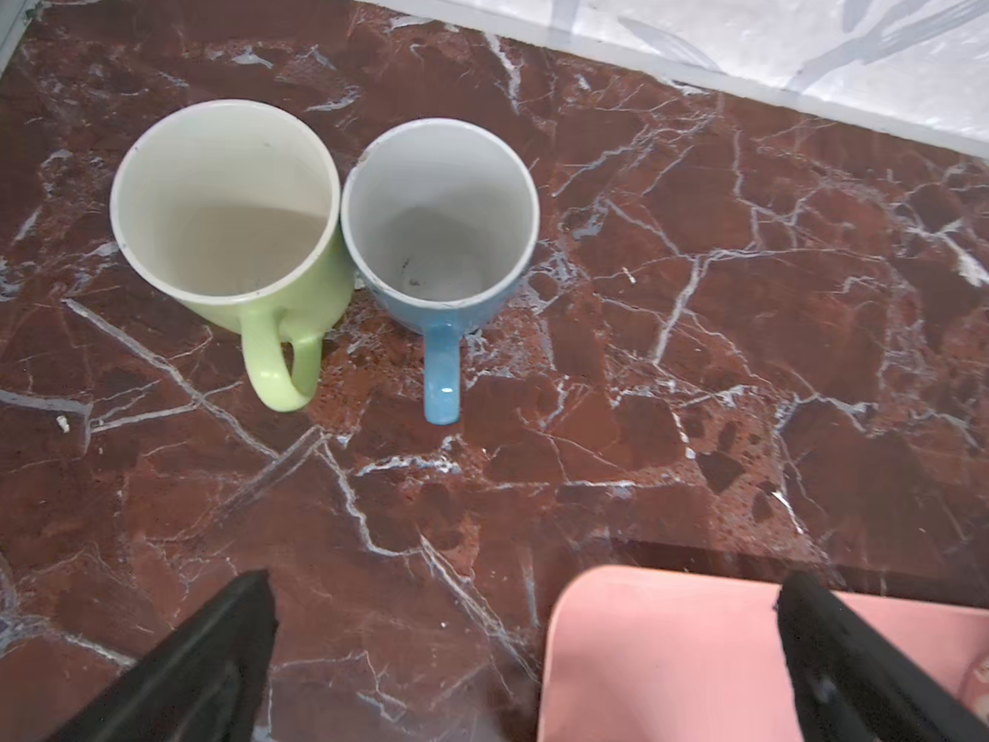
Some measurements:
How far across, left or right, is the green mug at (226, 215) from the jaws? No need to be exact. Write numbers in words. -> one hundred fifty millimetres to the left
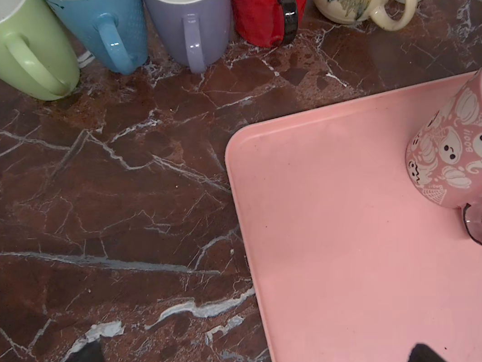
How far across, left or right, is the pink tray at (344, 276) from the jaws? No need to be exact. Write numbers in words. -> seventy-eight millimetres to the right
